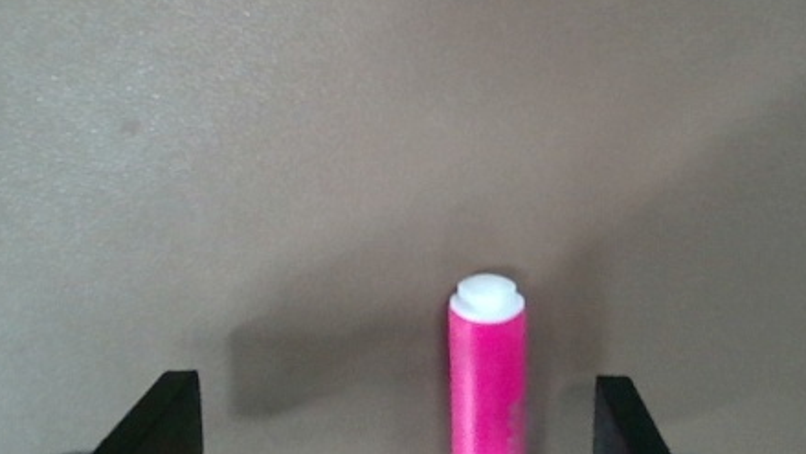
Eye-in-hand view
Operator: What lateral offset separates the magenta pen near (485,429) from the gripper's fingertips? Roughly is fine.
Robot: Right 2 cm
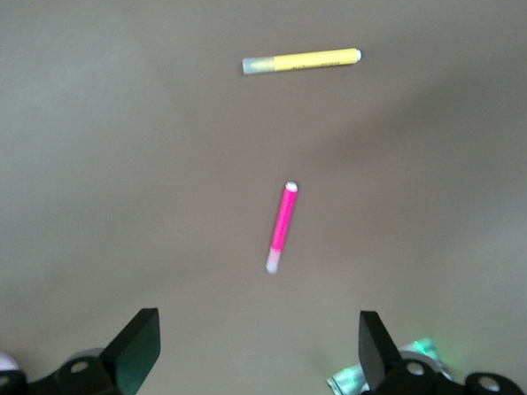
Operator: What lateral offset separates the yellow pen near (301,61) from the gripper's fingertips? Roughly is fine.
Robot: Right 3 cm
